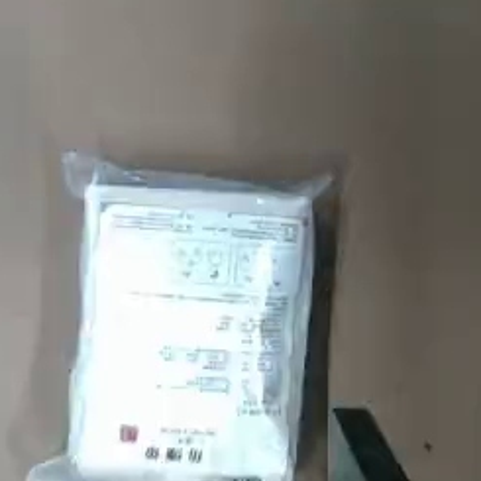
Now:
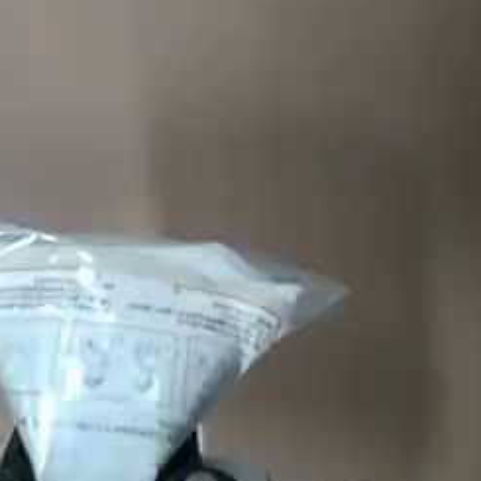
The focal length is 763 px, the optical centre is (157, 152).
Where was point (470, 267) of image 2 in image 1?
[343, 295]
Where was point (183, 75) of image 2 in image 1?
[125, 143]
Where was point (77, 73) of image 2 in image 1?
[44, 140]
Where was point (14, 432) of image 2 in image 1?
on the gripper
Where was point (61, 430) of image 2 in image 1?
moved
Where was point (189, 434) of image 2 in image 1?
on the gripper
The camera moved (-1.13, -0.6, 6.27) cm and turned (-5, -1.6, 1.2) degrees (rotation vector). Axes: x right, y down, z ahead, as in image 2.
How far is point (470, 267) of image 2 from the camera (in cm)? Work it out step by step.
Match in image 1: (343, 295)
Lens distortion: small
Corrected for the turn = (343, 295) rotated by (5, 1.6, -1.2) degrees = (366, 224)
Disparity in x = 366 − 470 = -104 px
Pixels from centre = 366 − 157 = 209 px
Depth = (focal length × move right − pixels from centre × move ahead) ÷ disparity = (763 × (-1.13) − 209 × 6.27) ÷ (-104) = (-862.19 − 1310.43) ÷ (-104) = -2172.62 ÷ (-104) = 20.9 cm
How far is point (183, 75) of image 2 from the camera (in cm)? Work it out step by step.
Match in image 1: (125, 143)
Lens distortion: small
Corrected for the turn = (125, 143) rotated by (5, 1.6, -1.2) degrees = (145, 77)
Disparity in x = 145 − 183 = -38 px
Pixels from centre = 145 − 157 = -12 px
Depth = (focal length × move right − pixels from centre × move ahead) ÷ disparity = (763 × (-1.13) − (-12) × 6.27) ÷ (-38) = (-862.19 − (-75.24)) ÷ (-38) = -786.95 ÷ (-38) = 20.7 cm
